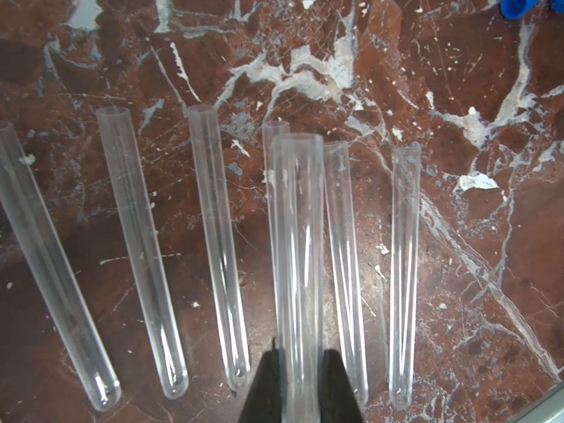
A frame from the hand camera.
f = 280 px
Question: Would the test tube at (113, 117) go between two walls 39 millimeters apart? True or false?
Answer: True

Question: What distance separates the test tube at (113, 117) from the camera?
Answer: Approximately 14.9 centimeters.

